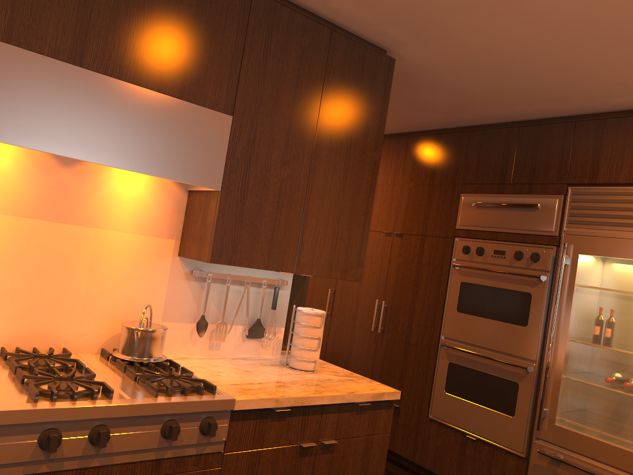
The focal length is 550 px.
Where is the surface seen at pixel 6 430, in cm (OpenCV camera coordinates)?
(-87, 54, 153)

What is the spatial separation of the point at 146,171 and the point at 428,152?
270cm

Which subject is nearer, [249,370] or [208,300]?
[249,370]

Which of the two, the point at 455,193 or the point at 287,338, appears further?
the point at 455,193

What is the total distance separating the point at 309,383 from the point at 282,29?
5.13 ft

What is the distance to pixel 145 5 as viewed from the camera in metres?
2.04

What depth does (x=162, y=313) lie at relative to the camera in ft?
8.17

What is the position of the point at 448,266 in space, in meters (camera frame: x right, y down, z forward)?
(0.96, 0.21, 3.98)

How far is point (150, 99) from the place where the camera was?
6.80 feet

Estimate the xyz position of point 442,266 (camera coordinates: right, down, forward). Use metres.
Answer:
(0.92, 0.21, 4.02)

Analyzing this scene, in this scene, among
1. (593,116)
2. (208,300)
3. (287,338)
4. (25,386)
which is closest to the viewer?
(25,386)

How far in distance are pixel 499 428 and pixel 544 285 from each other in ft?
3.14

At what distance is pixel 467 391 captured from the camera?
3700 millimetres

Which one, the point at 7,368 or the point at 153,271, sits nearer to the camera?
the point at 7,368

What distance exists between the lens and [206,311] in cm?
263

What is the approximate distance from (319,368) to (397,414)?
167 cm

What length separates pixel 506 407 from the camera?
3469mm

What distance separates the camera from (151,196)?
2420 mm

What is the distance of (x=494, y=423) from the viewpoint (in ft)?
11.5

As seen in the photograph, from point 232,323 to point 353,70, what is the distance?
1.37 meters

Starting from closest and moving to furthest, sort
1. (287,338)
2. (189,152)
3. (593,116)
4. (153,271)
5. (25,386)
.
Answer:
(25,386)
(189,152)
(153,271)
(287,338)
(593,116)

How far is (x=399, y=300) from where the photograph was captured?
4294mm

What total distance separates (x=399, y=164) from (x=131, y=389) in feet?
10.3
